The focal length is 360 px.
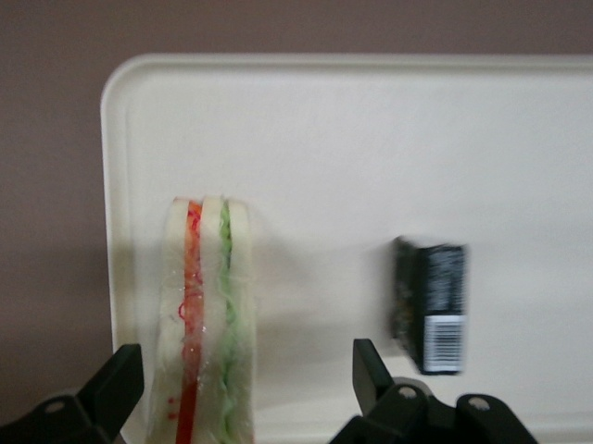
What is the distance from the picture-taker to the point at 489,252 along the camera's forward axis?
0.809ft

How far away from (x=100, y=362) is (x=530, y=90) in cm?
34.4

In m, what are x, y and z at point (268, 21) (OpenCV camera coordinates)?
(-0.020, -0.132, 0.231)

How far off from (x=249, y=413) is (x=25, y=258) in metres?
0.178

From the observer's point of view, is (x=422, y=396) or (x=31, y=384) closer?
(x=422, y=396)

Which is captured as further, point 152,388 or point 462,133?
point 462,133

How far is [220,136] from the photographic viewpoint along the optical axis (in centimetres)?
23.4

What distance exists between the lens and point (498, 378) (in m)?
0.254

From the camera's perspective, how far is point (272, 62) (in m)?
0.232

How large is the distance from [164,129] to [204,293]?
0.109 meters

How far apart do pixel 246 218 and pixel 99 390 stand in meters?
0.141

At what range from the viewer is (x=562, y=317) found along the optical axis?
0.253 m

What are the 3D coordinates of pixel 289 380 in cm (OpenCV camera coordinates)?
(-0.6, 10.6, 24.7)

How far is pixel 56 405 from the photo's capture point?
0.098m

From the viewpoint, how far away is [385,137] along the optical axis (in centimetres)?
23.8

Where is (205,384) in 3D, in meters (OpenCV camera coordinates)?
(-0.052, 0.088, 0.199)

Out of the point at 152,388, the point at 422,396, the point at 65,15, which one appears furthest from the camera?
the point at 65,15

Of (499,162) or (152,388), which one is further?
(499,162)

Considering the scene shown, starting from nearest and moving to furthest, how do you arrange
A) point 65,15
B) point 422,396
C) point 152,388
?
1. point 422,396
2. point 152,388
3. point 65,15

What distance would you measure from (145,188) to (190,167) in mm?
32

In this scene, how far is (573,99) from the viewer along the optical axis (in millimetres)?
242

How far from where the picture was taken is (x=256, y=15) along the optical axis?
0.230m

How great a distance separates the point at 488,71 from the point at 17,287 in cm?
34.4
